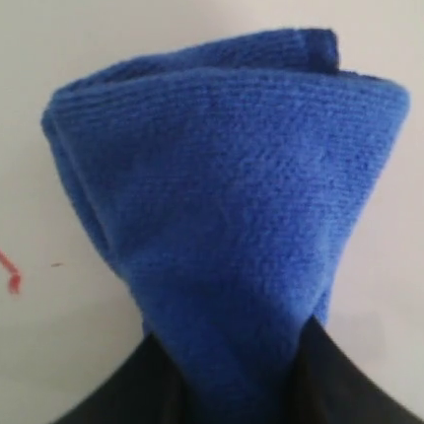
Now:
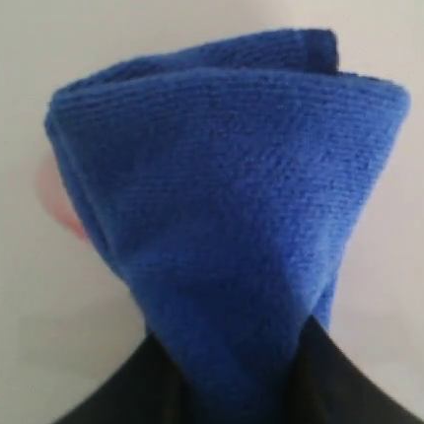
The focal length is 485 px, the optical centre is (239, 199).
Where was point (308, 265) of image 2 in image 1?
moved
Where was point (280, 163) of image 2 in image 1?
moved
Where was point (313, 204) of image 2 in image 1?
moved
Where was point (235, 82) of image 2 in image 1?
moved
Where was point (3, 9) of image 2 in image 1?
out of view
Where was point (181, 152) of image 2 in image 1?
moved
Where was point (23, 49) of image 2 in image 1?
out of view
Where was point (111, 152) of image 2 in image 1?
moved
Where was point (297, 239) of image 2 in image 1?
moved
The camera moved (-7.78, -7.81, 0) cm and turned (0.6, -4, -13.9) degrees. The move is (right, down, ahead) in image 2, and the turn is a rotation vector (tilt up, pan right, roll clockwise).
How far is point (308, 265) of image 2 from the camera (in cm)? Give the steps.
In image 1: it moved, so can't triangulate
Depth ≈ 8.6 cm
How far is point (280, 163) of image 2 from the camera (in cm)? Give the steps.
In image 1: it moved, so can't triangulate
Depth ≈ 8.2 cm
